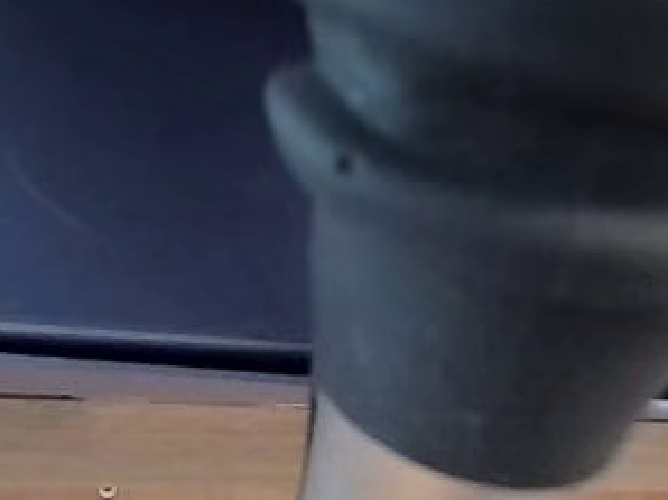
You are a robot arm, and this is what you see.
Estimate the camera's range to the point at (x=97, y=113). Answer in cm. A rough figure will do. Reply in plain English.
The point at (x=97, y=113) sits 9 centimetres from the camera.

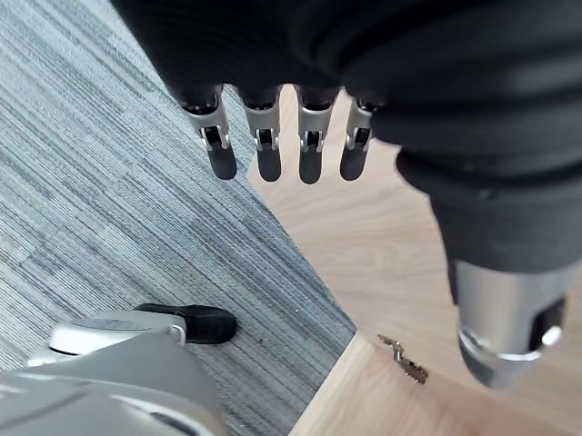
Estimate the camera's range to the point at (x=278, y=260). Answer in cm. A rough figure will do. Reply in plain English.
The point at (x=278, y=260) sits 61 centimetres from the camera.

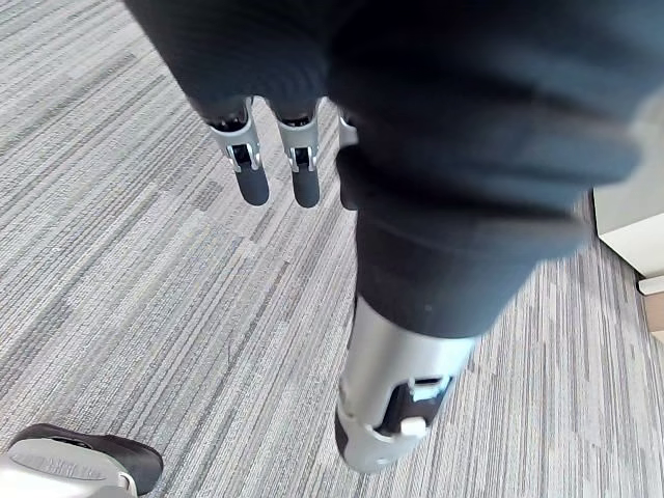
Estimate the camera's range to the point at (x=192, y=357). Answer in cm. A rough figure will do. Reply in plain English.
The point at (x=192, y=357) sits 54 centimetres from the camera.

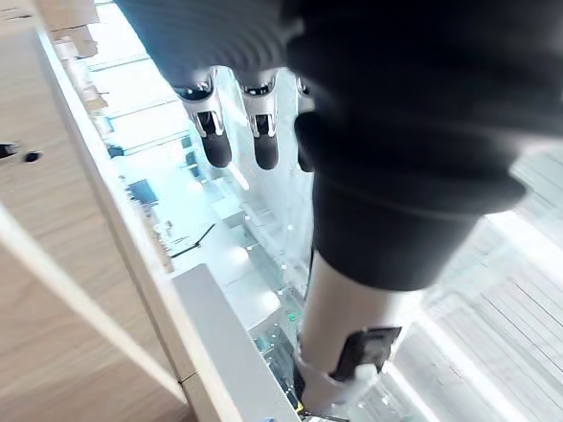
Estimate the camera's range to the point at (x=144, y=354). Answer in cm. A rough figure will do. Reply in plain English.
The point at (x=144, y=354) sits 20 centimetres from the camera.

